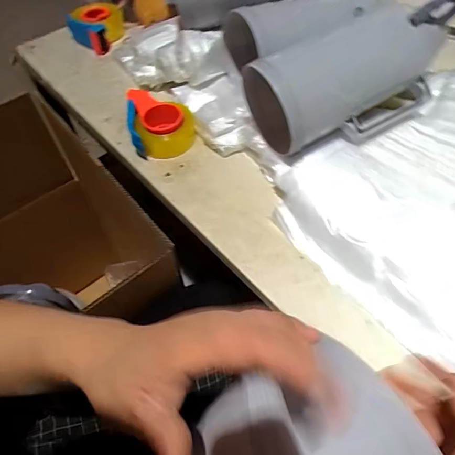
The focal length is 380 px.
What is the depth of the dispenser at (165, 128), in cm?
77.5
